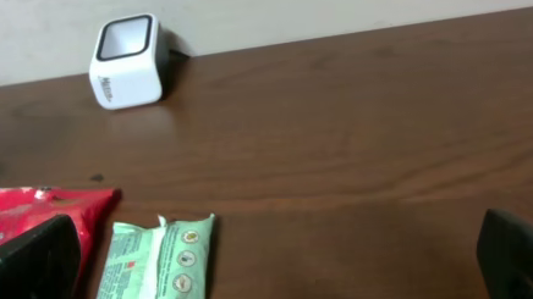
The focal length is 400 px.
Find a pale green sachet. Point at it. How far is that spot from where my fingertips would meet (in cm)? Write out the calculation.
Where the fingertips would meet: pixel (271, 249), depth ~ 9.5 cm
Pale green sachet: pixel (152, 283), depth ~ 25.3 cm
Ahead = object depth - fingertip depth = 25.3 - 9.5 = 15.8 cm
Right of the fingertips ~ -7.7 cm
Down from the fingertips ~ 8.0 cm
Distance = sqrt(ahead**2 + right**2 + down**2) = sqrt(15.8**2 + (-7.7)**2 + 8.0**2) = 19.3 cm
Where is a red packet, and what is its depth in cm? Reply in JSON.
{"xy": [27, 205], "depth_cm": 34.0}
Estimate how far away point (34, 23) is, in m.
0.616
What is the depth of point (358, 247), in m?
0.281
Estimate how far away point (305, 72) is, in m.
0.523
